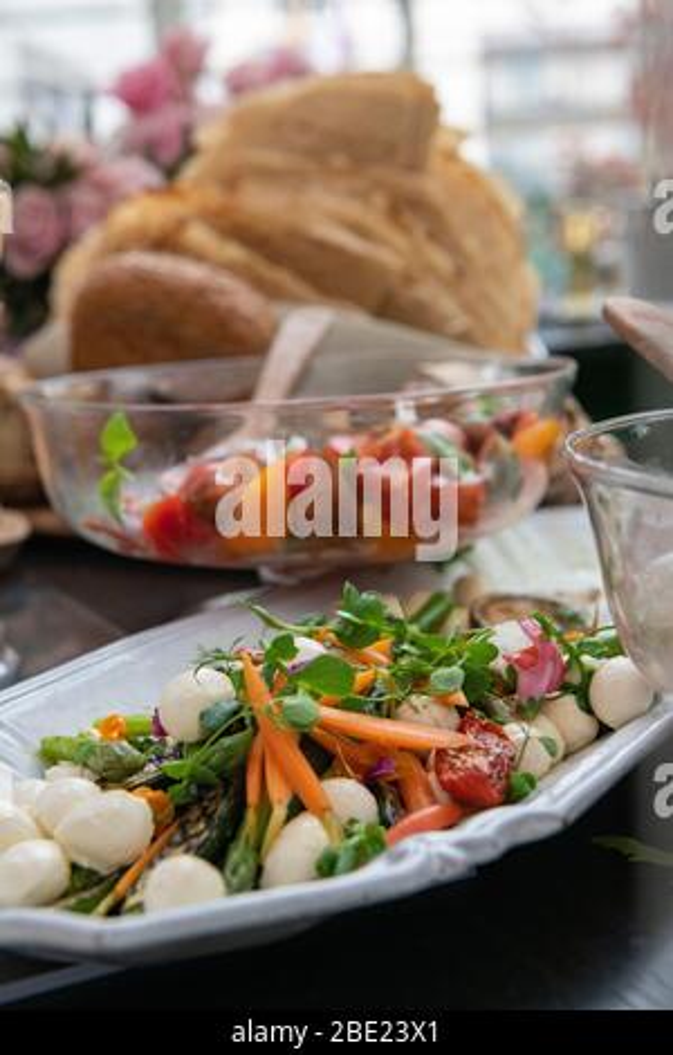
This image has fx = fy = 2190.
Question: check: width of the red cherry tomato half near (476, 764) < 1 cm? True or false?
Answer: False

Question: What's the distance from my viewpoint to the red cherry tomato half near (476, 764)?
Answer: About 70.6 cm

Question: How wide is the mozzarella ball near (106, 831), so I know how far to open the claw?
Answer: About 2.4 cm

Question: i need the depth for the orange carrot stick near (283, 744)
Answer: About 70.5 cm

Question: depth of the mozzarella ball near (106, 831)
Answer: About 68.9 cm

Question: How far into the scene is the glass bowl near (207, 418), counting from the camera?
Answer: About 102.7 cm

